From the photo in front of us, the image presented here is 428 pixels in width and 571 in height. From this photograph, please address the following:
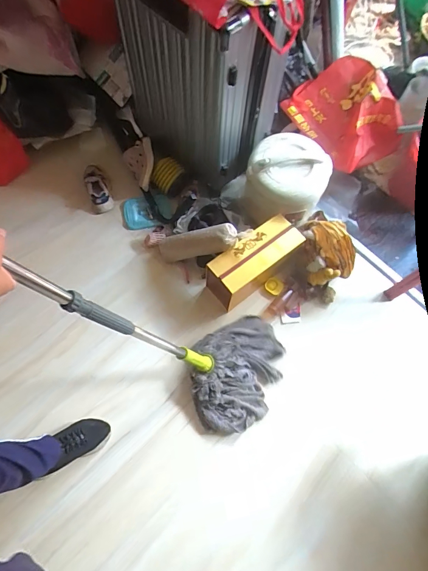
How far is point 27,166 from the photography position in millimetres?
1319

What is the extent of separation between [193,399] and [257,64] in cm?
93.4

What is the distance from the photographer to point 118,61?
129.0 cm

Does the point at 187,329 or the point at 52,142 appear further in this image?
the point at 52,142

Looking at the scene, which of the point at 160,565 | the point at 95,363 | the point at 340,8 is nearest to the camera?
the point at 160,565

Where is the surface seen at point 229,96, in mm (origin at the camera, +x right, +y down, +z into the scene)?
(40, -482, 903)

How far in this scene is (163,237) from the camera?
124.6cm

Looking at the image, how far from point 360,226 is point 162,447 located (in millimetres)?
1049

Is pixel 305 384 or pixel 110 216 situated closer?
pixel 305 384

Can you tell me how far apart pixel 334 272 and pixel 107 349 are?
2.514ft

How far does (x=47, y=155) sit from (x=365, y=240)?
127.0 centimetres

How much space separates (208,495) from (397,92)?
1572 mm

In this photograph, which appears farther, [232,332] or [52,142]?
[52,142]

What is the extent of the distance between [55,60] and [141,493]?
1.341m

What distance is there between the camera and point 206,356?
3.438ft

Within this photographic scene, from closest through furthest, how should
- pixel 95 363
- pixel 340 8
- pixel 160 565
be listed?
pixel 160 565 → pixel 95 363 → pixel 340 8

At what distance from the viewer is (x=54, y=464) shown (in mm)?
911

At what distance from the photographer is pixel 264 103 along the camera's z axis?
105.0 centimetres

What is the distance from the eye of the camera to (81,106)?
136.4 centimetres

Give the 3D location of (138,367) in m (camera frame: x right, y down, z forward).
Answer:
(-0.237, 0.260, 1.116)

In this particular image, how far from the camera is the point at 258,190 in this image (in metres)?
1.147

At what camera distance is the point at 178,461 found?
1032 millimetres

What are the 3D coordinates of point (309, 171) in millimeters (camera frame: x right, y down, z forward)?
(295, -353, 1094)
